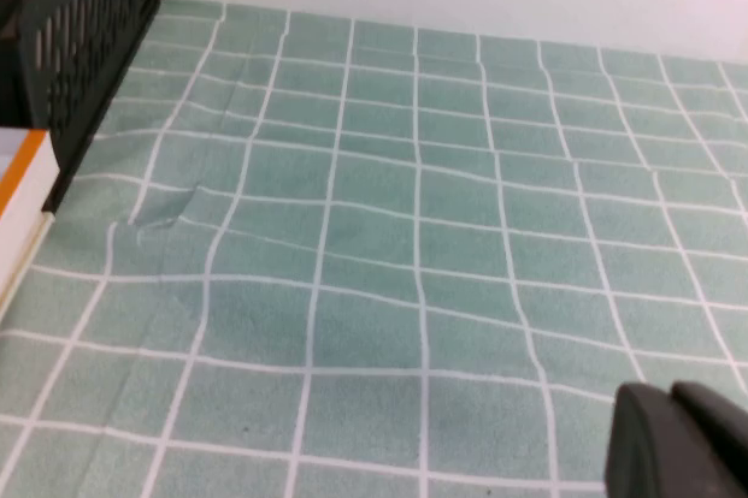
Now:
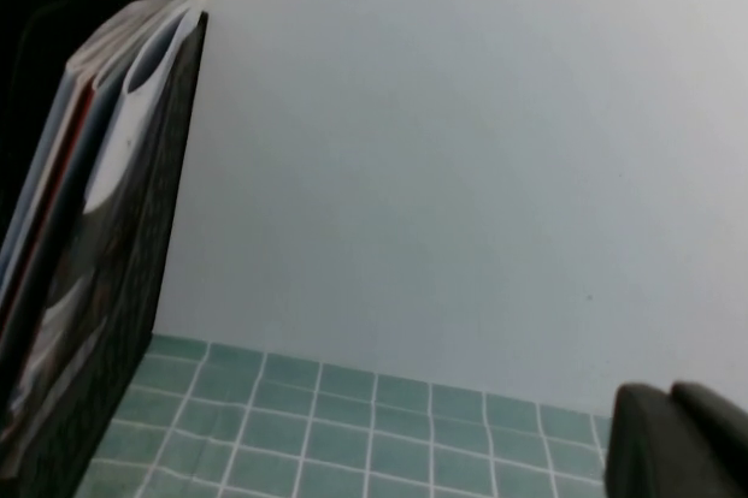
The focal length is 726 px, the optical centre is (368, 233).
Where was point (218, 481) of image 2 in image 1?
[254, 116]
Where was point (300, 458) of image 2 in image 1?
[341, 99]
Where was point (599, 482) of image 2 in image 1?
[671, 112]
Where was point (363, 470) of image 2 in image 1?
[411, 108]
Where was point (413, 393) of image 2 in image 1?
[459, 45]
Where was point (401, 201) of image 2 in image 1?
out of view
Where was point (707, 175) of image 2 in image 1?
out of view
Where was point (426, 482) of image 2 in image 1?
[482, 115]
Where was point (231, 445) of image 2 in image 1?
[264, 89]
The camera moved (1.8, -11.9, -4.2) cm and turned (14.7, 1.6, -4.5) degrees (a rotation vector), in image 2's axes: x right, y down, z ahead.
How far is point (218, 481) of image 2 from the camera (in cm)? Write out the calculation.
Match in image 1: (254, 116)
Lens distortion: small
Corrected for the turn = (254, 116) rotated by (-14.7, -1.6, 4.5) degrees = (236, 294)
Shift in y = 294 - 481 = -187 px
Pixels from centre = 294 - 233 = 61 px
Depth = (focal length * move down - pixels from centre * move ahead) / shift = (726 * (-11.9) - 61 * (-4.2)) / (-187) = (-8639.4 - (-256.2)) / (-187) = -8383.2 / (-187) = 44.8 cm
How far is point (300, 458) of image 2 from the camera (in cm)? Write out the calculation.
Match in image 1: (341, 99)
Lens distortion: small
Corrected for the turn = (341, 99) rotated by (-14.7, -1.6, 4.5) degrees = (324, 284)
Shift in y = 284 - 458 = -174 px
Pixels from centre = 284 - 233 = 51 px
Depth = (focal length * move down - pixels from centre * move ahead) / shift = (726 * (-11.9) - 51 * (-4.2)) / (-174) = (-8639.4 - (-214.2)) / (-174) = -8425.2 / (-174) = 48.4 cm
